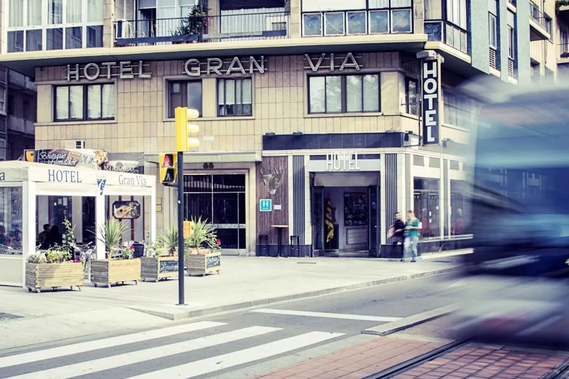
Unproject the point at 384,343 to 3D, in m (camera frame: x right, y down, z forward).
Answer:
(1.28, 1.98, 9.25)

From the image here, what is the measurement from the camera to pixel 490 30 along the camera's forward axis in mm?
31923

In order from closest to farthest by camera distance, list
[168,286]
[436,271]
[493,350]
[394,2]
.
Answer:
[493,350]
[168,286]
[436,271]
[394,2]

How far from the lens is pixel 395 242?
26.0m

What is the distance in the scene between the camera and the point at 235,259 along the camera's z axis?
25580mm

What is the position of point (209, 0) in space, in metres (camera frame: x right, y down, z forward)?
(-2.90, -7.35, 28.41)

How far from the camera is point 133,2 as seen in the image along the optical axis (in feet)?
95.6

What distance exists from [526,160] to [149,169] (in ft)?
66.7

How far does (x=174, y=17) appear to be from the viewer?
2861 centimetres

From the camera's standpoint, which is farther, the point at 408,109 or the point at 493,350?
the point at 408,109

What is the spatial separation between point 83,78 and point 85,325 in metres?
19.6

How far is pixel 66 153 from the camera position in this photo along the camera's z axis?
23556mm

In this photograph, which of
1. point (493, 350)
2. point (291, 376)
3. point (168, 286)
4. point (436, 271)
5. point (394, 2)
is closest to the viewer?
point (291, 376)

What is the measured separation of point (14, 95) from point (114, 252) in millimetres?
40179

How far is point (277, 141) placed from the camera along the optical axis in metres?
26.9

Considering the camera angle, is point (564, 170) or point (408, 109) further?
point (408, 109)

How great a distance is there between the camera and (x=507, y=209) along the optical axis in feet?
31.2

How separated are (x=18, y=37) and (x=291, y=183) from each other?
12.4m

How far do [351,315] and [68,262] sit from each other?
20.9 ft

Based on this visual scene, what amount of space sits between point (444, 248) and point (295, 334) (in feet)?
68.0

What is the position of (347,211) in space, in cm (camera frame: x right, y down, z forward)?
(240, 83, 2748)

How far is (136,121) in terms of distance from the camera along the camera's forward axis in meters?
28.2

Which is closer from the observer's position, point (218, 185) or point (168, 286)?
point (168, 286)
